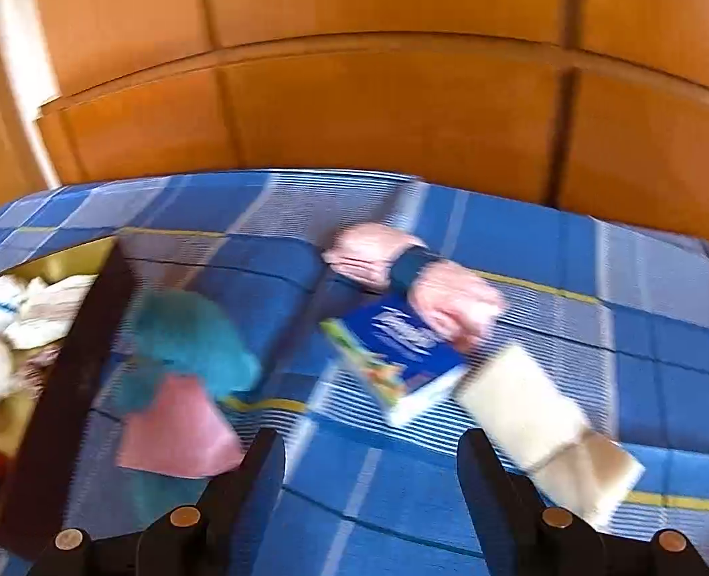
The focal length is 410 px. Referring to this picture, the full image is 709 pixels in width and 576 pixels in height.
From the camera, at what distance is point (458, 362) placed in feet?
0.71

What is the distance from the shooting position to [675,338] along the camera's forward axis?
243mm

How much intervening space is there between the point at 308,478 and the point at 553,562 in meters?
0.16

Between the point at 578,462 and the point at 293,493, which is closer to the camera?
the point at 578,462

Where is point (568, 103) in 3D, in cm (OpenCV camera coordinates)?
(19.9, -18.0, 32.6)

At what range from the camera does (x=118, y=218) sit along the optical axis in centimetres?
46.1

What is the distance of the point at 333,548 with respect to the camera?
168 millimetres

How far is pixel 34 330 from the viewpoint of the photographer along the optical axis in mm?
279

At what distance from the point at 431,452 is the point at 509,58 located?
34.0cm

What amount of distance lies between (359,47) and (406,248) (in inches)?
9.35

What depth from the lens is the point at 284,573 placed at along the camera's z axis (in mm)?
158

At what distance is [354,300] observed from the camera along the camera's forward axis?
11.29 inches

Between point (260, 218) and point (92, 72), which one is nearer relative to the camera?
point (260, 218)

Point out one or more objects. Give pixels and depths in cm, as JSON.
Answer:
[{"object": "teal-and-pink plush toy", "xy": [182, 375], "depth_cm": 20.1}, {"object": "blue printed packet", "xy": [403, 355], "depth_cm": 22.1}, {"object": "cream flat pouch", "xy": [547, 428], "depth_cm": 18.3}]

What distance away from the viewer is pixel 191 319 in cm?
21.5

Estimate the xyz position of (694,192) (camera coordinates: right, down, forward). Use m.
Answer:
(0.349, -0.110, 0.312)

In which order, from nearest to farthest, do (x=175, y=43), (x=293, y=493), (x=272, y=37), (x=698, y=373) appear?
1. (x=293, y=493)
2. (x=698, y=373)
3. (x=272, y=37)
4. (x=175, y=43)

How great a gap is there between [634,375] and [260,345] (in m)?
0.26
